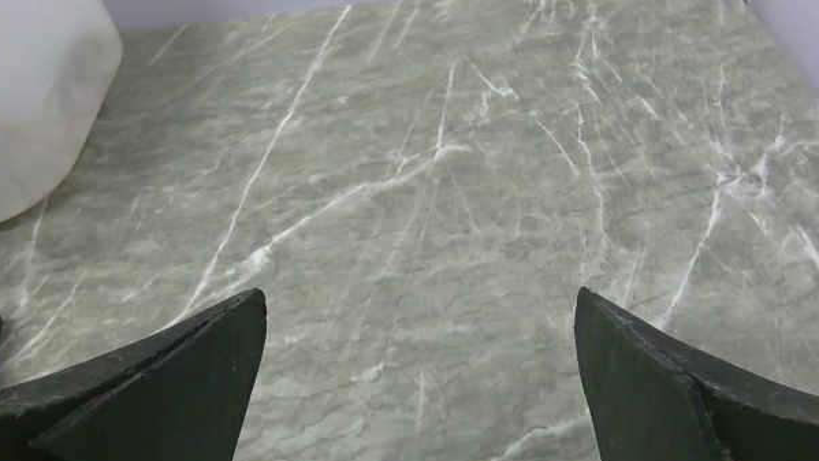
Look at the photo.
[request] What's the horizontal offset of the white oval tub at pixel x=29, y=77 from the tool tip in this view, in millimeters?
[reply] left 239
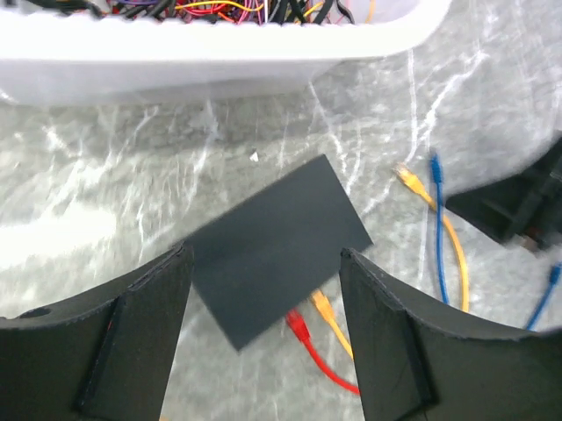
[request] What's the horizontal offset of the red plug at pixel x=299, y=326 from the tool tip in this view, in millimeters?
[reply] right 22
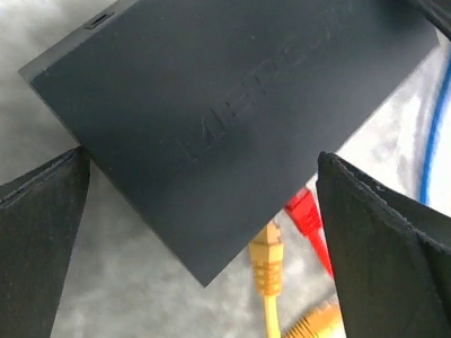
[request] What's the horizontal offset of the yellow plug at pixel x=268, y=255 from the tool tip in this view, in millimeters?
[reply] right 27
